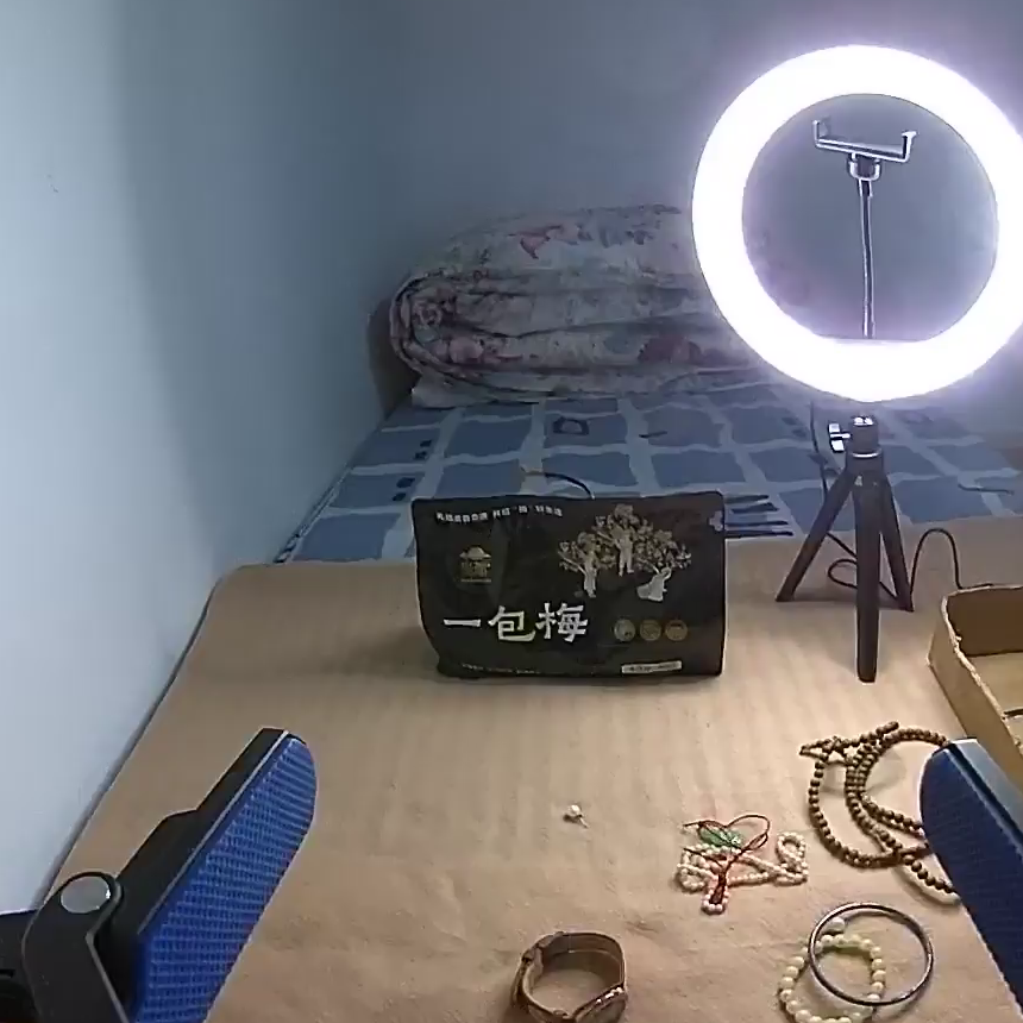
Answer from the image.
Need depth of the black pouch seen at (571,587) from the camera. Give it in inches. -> 21.8
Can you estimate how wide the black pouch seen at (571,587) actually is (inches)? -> 5.6
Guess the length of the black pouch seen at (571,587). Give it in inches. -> 9.3
